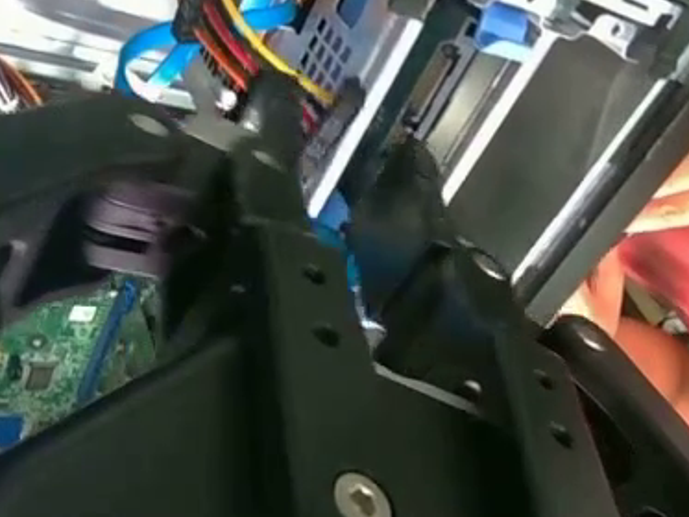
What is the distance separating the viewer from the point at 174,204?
0.106 m

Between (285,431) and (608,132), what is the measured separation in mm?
199

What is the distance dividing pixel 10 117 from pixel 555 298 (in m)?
0.215

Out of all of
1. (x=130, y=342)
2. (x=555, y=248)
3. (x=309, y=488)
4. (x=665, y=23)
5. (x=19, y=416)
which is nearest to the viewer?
(x=309, y=488)

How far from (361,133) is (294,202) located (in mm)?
108

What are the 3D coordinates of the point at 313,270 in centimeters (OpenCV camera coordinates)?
(-0.4, 0.1, 9.1)

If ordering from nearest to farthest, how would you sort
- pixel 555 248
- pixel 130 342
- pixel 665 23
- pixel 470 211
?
pixel 665 23 < pixel 555 248 < pixel 470 211 < pixel 130 342

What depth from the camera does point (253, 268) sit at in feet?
0.293

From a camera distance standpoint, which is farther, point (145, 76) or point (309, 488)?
point (145, 76)

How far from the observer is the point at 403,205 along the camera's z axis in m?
0.137

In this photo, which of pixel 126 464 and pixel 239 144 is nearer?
pixel 126 464

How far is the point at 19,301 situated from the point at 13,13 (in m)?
0.241

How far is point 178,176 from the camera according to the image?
105 mm

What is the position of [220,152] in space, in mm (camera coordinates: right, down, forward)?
(-19, -17, 113)

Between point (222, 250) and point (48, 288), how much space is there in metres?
0.025

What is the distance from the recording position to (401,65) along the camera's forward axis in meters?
0.208

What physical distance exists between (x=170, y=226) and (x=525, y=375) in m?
0.053

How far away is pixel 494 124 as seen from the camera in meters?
0.223

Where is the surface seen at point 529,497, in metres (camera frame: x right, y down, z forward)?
(0.018, 0.024, 0.078)

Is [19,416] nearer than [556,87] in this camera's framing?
No

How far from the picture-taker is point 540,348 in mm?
104

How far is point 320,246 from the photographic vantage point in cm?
9.5

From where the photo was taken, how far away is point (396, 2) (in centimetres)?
16.1
